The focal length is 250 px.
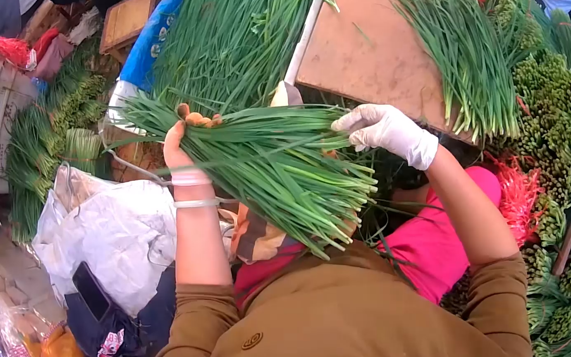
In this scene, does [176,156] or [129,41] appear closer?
[176,156]

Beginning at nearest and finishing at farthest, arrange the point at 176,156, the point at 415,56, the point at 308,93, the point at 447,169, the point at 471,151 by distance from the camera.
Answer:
the point at 447,169 → the point at 176,156 → the point at 415,56 → the point at 471,151 → the point at 308,93

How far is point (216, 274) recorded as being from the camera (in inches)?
13.63

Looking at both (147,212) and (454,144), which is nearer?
(147,212)

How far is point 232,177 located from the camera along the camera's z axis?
0.356 meters

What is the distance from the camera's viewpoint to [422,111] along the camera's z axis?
46.5 centimetres

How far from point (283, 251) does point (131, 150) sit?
0.794 meters

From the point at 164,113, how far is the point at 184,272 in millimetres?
246

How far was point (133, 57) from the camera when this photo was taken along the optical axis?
1.760 feet

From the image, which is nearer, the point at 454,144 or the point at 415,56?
the point at 415,56

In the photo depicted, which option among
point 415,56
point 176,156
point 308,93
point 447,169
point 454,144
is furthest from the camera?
point 308,93

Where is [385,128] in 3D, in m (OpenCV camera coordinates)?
(0.132, -0.064, 0.311)

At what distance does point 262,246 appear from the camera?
15.70 inches

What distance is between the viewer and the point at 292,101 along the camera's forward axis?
0.451m

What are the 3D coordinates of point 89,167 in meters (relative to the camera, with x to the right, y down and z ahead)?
(-0.711, -0.029, 0.724)

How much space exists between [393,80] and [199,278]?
0.517 m

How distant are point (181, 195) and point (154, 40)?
51.2 cm

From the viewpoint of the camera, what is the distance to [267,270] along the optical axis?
1.386ft

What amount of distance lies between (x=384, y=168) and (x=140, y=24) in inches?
36.87

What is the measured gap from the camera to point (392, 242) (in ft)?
1.635

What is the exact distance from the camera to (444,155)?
27.8 cm

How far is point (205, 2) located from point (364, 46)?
48.6 centimetres

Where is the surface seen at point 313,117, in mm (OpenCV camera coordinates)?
(44, -94, 388)
